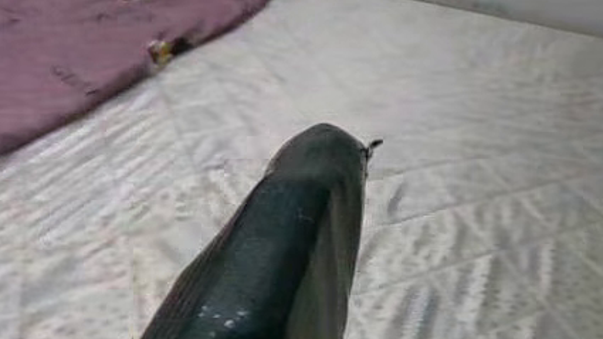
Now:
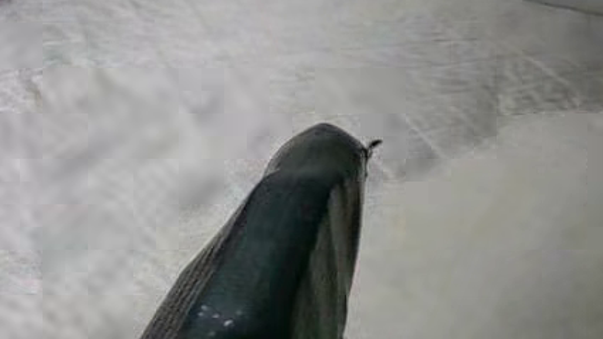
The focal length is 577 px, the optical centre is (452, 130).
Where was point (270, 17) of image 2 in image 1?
[413, 85]
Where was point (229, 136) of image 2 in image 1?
[424, 237]
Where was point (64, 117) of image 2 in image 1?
hidden
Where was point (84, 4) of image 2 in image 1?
[230, 82]
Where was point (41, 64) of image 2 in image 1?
[211, 156]
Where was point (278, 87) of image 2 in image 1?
[451, 170]
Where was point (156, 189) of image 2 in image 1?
[373, 309]
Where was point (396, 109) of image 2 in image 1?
[580, 192]
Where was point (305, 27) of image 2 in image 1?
[451, 95]
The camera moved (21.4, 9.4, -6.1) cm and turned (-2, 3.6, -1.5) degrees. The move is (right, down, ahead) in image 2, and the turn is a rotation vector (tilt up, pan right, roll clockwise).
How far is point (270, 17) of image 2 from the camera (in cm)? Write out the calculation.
In image 1: (413, 85)
Lens distortion: small
Without the rotation = (413, 85) rotated by (2, -3.6, 1.5) degrees = (378, 63)
Parallax in x = 378 - 270 = 108 px
Pixels from centre = 378 - 452 = -74 px
Depth = (focal length * move right - pixels from centre * move ahead) / parallax = (577 * 21.4 - (-74) * (-6.1)) / 108 = (12347.8 - 451.4) / 108 = 11896.4 / 108 = 110.2 cm
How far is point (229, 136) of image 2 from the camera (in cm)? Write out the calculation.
In image 1: (424, 237)
Lens distortion: small
Without the rotation = (424, 237) rotated by (2, -3.6, 1.5) degrees = (385, 216)
Parallax in x = 385 - 229 = 156 px
Pixels from centre = 385 - 452 = -67 px
Depth = (focal length * move right - pixels from centre * move ahead) / parallax = (577 * 21.4 - (-67) * (-6.1)) / 156 = (12347.8 - 408.7) / 156 = 11939.1 / 156 = 76.5 cm
